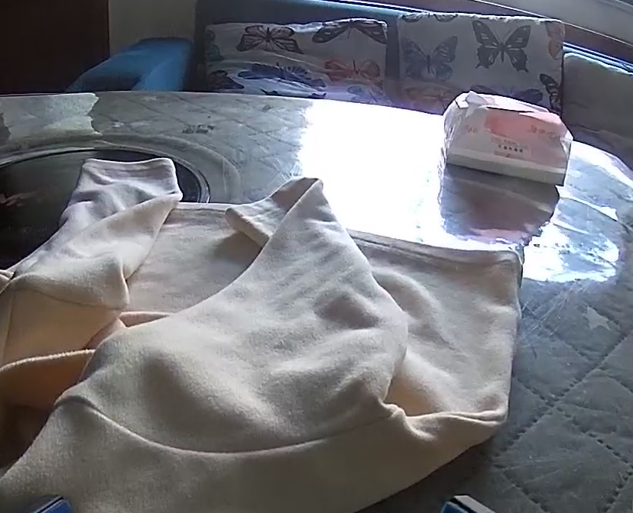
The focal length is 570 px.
[INFO] camera depth of the point at (167, 259): 325 mm
[INFO] nearest pick (the point at (352, 1), the point at (361, 156)): the point at (361, 156)
[INFO] distance the point at (69, 469) to the point at (361, 156): 429 mm
[INFO] less depth (the point at (453, 159) vs the point at (180, 277)): the point at (180, 277)
[INFO] greater camera distance (the point at (69, 469), the point at (256, 10)): the point at (256, 10)
[INFO] distance from the point at (352, 1) to the point at (167, 259): 1955 mm
